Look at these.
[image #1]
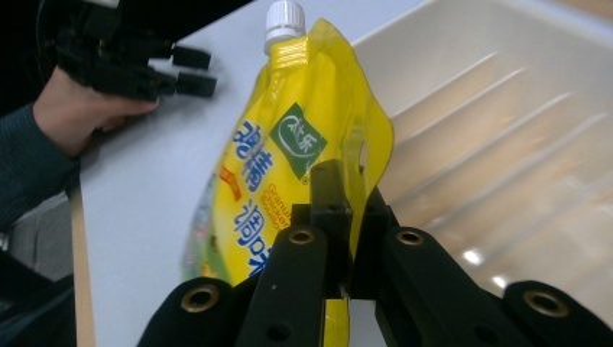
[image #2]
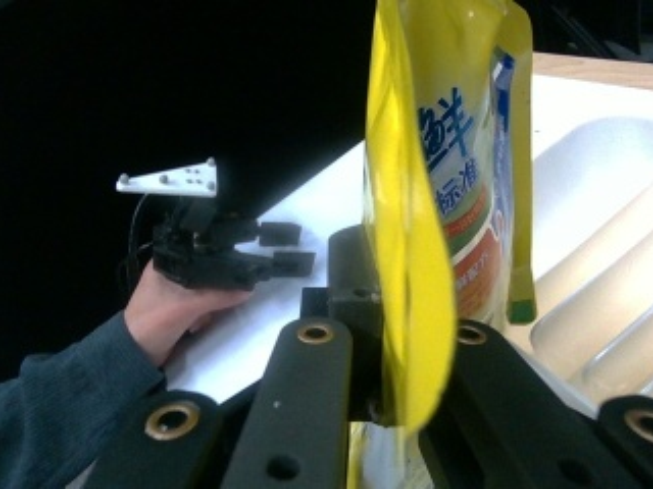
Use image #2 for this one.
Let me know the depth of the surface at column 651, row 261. Roughly 24.4 cm.
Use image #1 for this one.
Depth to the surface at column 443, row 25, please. Roughly 22.1 cm.
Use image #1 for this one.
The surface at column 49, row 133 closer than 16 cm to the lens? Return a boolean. False
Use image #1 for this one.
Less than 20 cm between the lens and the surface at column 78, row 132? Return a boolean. False
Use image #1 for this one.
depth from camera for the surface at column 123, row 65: Roughly 28.7 cm.
